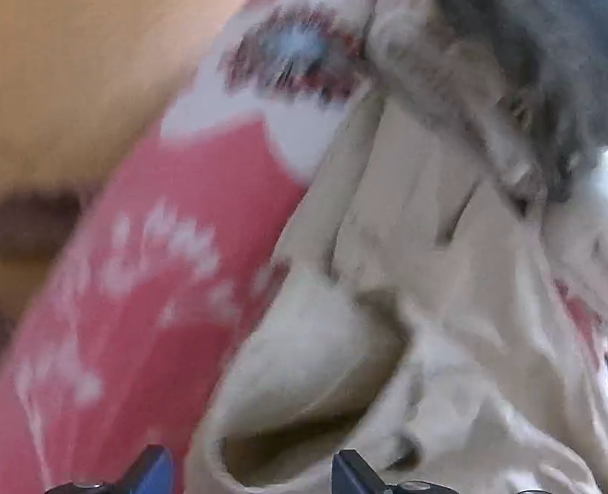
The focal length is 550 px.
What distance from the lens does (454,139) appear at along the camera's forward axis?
456mm

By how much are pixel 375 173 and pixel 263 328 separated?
15.4 centimetres

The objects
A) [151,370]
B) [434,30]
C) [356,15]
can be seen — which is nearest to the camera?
[151,370]

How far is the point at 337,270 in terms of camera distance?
0.359 m

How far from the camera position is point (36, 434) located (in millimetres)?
253

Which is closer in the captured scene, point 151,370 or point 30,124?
point 151,370

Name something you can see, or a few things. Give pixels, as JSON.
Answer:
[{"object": "beige garment", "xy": [456, 320]}]

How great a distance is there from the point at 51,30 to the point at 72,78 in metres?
0.102

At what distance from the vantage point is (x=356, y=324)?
0.349m

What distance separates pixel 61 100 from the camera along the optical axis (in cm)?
78.8

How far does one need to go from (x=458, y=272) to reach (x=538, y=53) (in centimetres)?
17.9

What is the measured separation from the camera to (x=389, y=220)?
1.322 ft

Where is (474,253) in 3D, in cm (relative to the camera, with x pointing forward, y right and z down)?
(42.6, 13.6, 0.3)

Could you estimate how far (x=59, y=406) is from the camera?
26.3 cm

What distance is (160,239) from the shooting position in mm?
327

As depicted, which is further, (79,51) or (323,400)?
(79,51)

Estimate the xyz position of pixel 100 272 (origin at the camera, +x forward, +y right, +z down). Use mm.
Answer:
(316, -122, 13)

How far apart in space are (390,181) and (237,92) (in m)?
0.132
